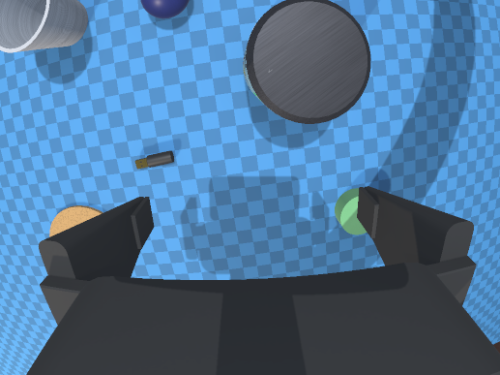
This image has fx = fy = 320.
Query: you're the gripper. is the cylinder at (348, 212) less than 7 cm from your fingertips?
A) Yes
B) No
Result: B)
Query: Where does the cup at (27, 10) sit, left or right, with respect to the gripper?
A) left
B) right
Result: A)
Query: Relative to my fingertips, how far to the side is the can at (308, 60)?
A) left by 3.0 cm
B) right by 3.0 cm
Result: B)
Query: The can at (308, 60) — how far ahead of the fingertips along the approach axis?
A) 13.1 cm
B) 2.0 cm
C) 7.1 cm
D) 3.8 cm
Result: D)
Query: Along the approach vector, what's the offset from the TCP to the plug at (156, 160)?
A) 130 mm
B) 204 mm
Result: A)
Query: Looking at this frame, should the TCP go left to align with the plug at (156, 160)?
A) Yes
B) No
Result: A)
